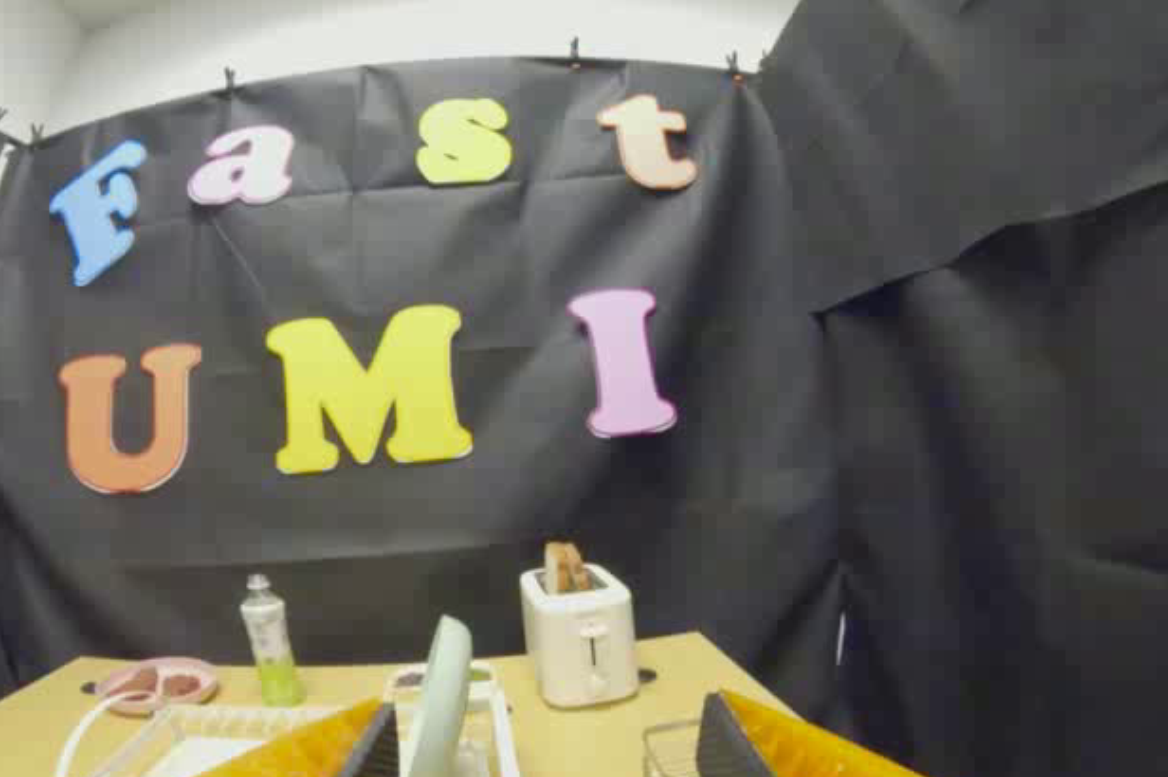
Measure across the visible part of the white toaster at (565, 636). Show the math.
Physical size ≈ 13.4 cm
Opposite edges: (525, 641), (632, 629)
Size in pixels = √((632 - 525)² + (641 - 629)²) = 108 px
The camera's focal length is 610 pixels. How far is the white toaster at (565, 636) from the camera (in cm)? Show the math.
Distance from the camera = focal length × physical size / size in pixels = 610 × 13.4 / 108 = 75.7 cm
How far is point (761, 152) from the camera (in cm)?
110.7
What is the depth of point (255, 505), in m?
0.983
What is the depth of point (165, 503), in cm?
94.5
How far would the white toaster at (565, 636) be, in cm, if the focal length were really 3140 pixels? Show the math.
Distance from the camera = focal length × physical size / size in pixels = 3140 × 13.4 / 108 = 389.6 cm
